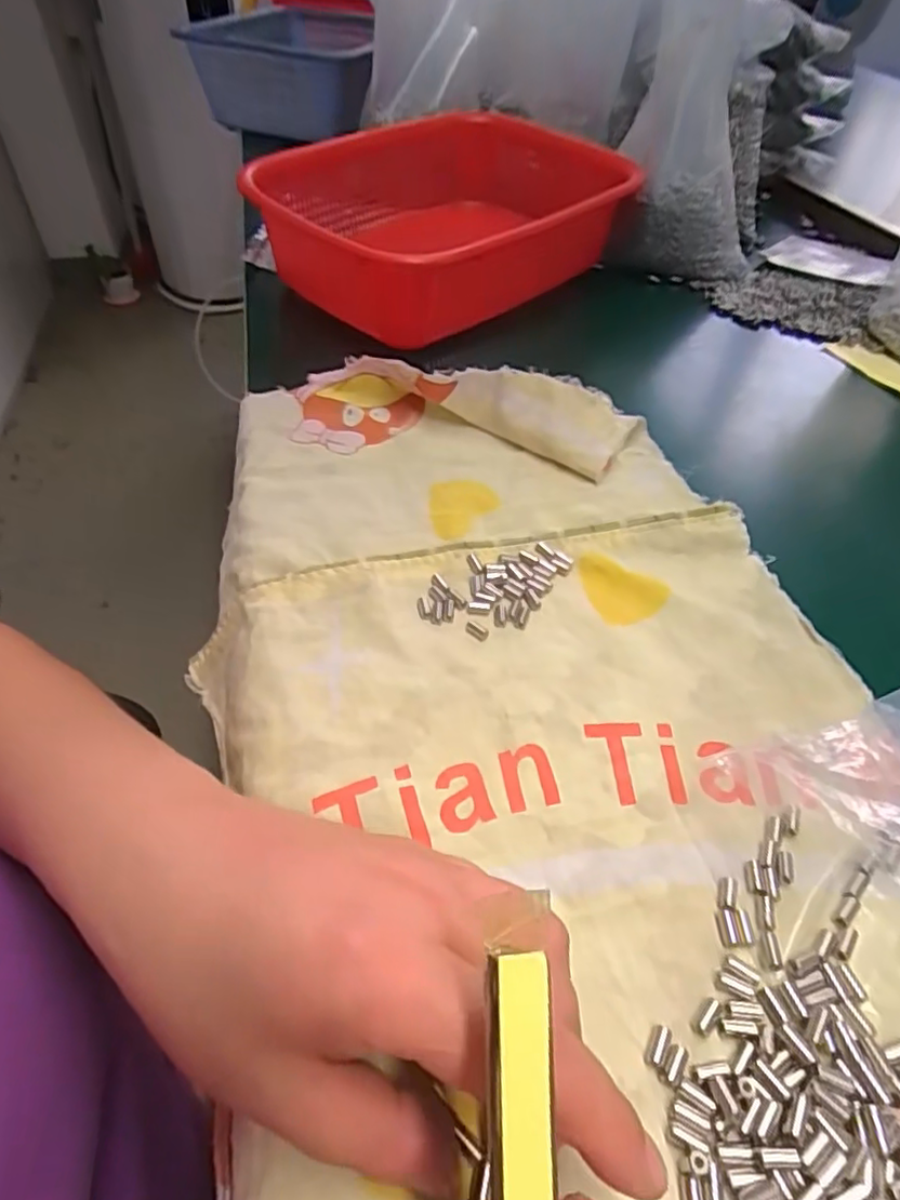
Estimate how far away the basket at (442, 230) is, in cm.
55.2
